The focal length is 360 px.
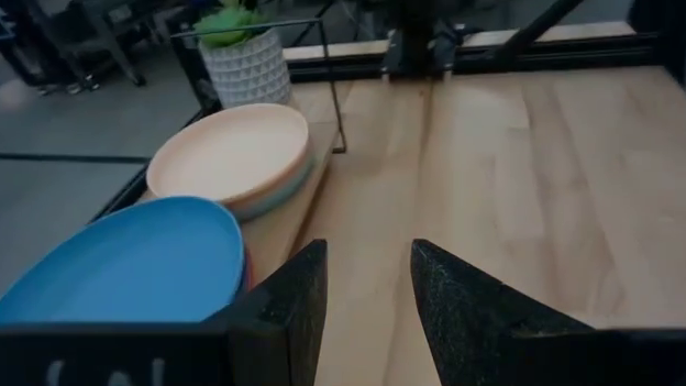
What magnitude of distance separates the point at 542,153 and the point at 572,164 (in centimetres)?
3.6

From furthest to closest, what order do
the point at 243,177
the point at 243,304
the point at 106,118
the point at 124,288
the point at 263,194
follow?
the point at 106,118 > the point at 243,177 > the point at 263,194 > the point at 124,288 > the point at 243,304

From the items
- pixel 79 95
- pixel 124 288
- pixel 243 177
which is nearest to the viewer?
pixel 124 288

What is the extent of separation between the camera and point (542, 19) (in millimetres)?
550

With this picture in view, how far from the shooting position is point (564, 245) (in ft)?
1.11

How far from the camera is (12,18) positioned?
3184mm

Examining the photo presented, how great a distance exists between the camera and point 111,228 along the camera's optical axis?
0.33 metres

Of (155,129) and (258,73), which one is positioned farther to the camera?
(155,129)

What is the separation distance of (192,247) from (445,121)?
0.39 metres

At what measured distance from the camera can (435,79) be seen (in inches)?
24.93

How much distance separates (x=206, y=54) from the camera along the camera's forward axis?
57.7 cm

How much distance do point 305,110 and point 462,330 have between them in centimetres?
58.7

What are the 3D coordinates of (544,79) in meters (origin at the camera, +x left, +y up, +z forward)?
(-0.326, 0.183, 0.574)

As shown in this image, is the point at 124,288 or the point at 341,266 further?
the point at 341,266

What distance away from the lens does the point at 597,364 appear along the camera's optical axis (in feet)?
0.13

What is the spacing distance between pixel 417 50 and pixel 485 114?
17.4cm

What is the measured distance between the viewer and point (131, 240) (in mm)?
324

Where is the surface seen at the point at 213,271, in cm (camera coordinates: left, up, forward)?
(10.1, -6.1, 27.7)

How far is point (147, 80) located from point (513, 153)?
3.94 meters

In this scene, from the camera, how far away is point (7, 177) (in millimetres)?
2586

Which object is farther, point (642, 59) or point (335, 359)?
point (642, 59)

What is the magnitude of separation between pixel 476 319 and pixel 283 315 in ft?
0.12

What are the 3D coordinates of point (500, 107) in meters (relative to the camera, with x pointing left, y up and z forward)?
(-0.237, 0.129, 0.535)
